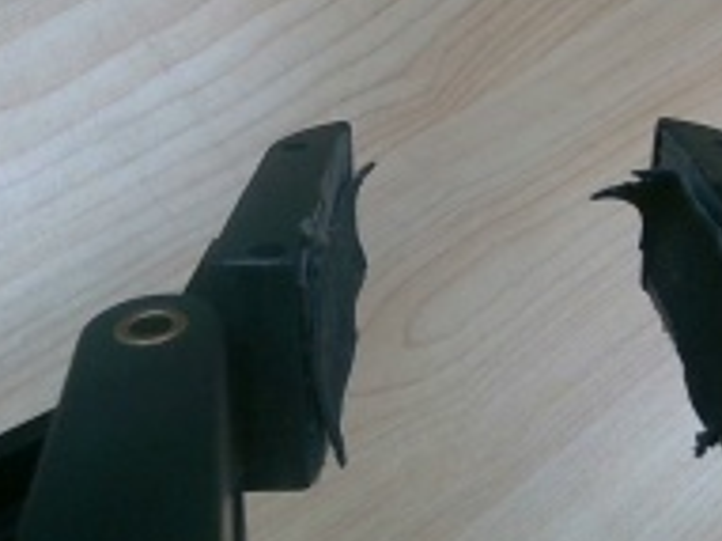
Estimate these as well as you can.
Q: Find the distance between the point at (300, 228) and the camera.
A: Somewhere near 8.7 centimeters.
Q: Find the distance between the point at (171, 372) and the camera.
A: The camera is 7.2 centimeters from the point at (171, 372).
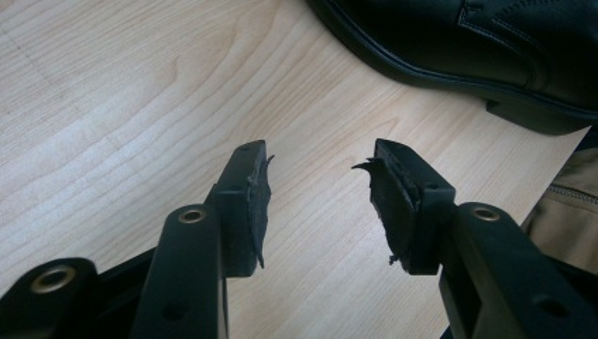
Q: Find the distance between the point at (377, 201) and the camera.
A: Somewhere near 11.1 centimeters.
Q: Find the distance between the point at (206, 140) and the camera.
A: The camera is 20.1 centimeters from the point at (206, 140).
